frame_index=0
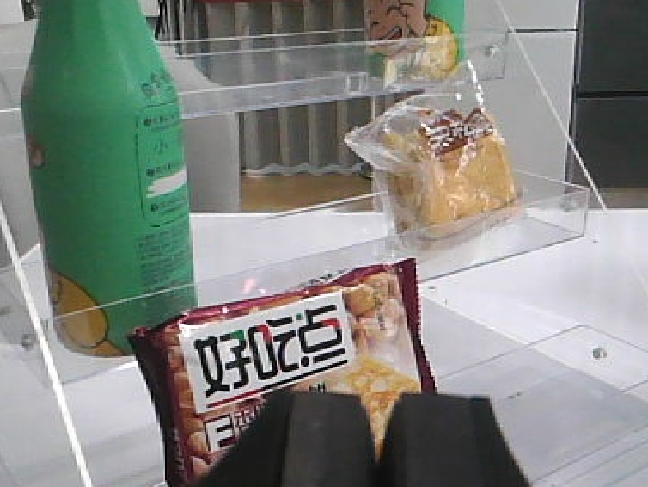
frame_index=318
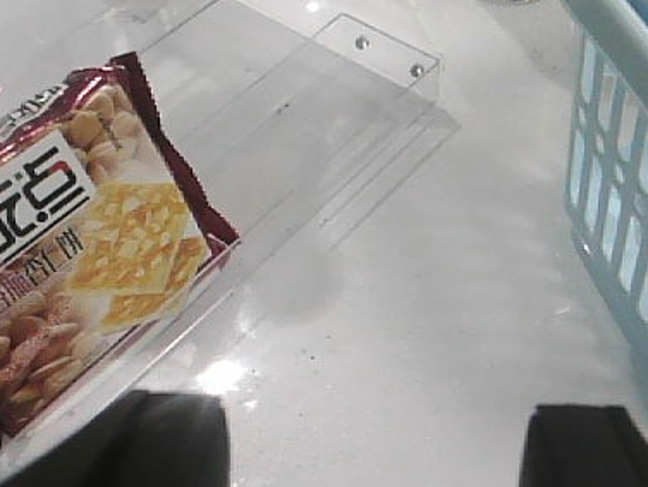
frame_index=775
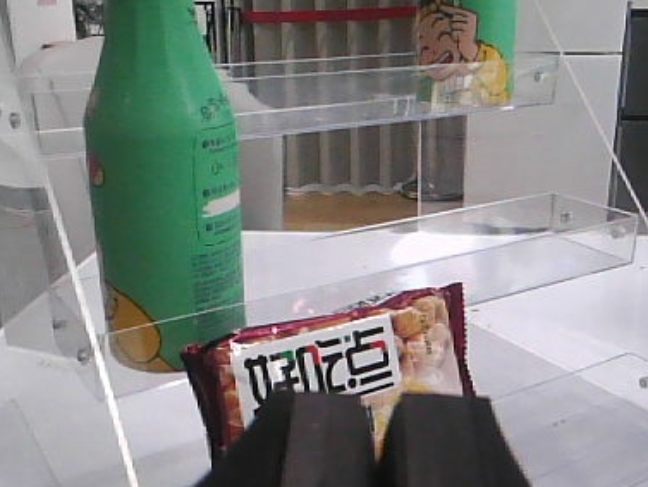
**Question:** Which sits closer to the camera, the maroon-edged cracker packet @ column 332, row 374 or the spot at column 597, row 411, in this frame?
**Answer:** The maroon-edged cracker packet @ column 332, row 374

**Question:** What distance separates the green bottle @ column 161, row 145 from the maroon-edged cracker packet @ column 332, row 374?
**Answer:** ~4.8 in

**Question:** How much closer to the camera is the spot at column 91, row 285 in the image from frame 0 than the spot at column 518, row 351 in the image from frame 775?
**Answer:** 10.2 in

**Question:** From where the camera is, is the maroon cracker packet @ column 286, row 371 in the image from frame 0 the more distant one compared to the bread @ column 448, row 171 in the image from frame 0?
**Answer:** No

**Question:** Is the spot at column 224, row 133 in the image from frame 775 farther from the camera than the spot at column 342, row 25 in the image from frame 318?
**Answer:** No

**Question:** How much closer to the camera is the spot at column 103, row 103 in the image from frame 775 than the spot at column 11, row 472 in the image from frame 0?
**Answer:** 4.7 in

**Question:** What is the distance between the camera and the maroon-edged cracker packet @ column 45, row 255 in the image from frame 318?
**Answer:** ~14.4 in

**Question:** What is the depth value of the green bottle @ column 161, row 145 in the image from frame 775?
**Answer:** ~14.1 in

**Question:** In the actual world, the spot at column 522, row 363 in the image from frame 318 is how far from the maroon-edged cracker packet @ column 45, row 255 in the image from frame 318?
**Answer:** ~8.9 in

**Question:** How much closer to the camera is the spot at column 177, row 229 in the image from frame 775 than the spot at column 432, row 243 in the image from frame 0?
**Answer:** 4.1 in

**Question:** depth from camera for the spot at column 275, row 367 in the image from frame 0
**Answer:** ~14.4 in

